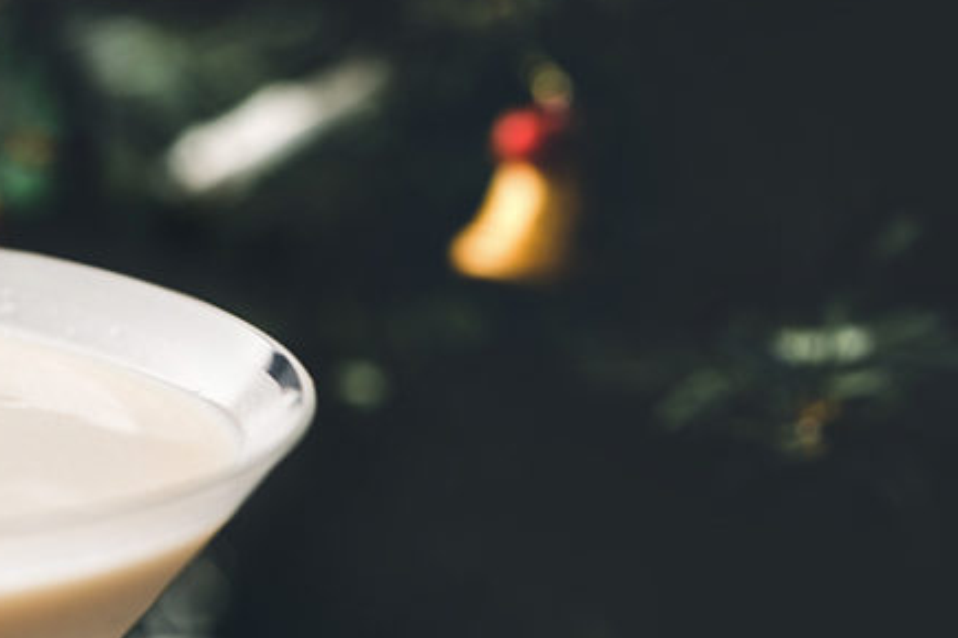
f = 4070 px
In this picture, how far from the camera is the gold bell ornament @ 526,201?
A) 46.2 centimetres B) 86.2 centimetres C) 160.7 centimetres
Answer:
A
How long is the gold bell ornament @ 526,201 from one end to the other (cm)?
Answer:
2.1 centimetres.
